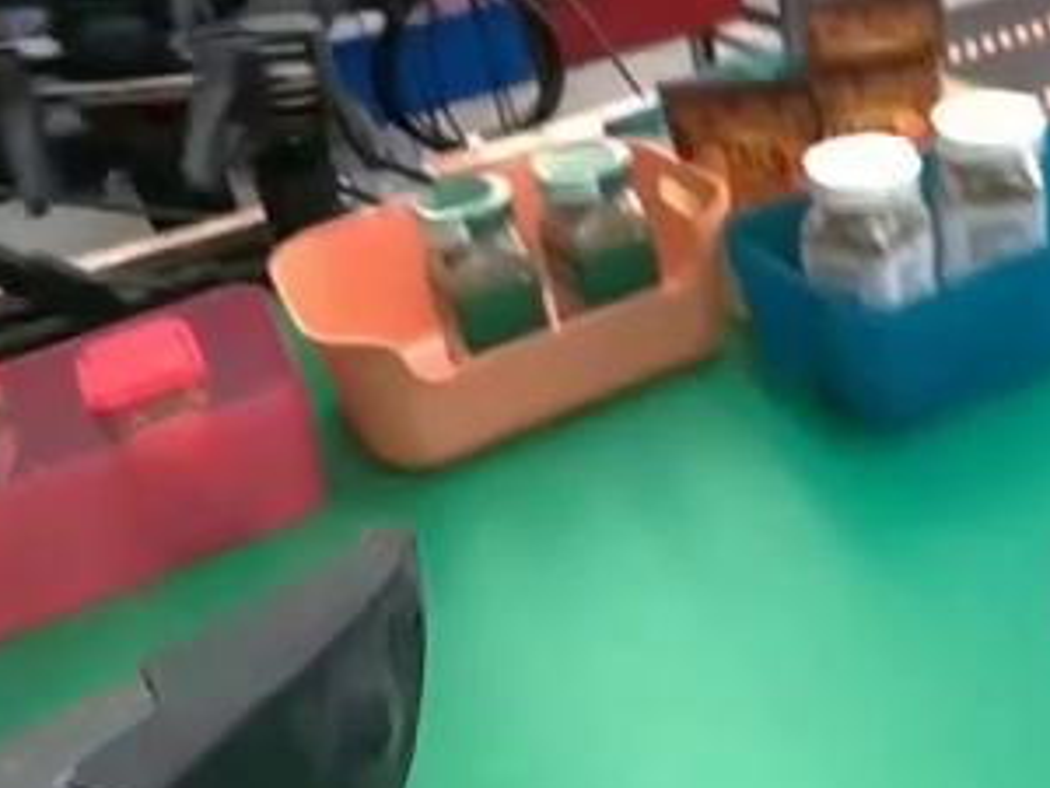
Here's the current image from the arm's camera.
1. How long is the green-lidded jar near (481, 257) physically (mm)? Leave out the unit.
75
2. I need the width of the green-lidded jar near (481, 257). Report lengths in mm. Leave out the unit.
41
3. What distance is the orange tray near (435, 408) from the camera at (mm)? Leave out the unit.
489
